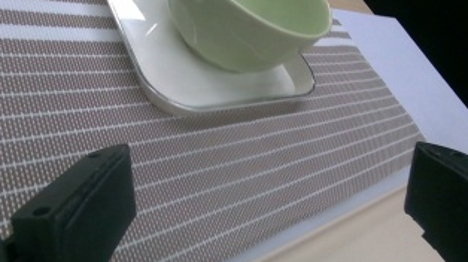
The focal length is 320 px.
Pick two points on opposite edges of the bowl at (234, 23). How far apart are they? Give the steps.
True span ≈ 11.2 cm
Opposite edges: (172, 16), (330, 16)
Span in the image = 330 - 172 = 158 px
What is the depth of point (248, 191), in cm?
19.9
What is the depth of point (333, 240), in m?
0.207
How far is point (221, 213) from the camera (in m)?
0.181
